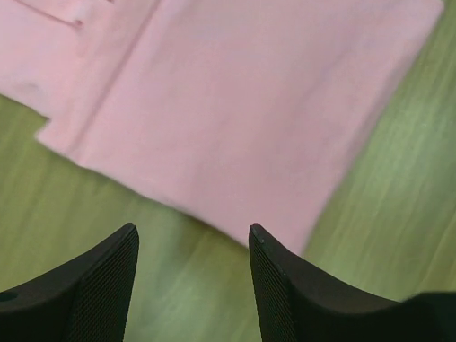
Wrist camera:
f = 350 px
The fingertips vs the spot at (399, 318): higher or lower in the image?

higher

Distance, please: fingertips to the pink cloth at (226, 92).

5.4 in

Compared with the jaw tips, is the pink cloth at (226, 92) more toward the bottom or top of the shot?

top

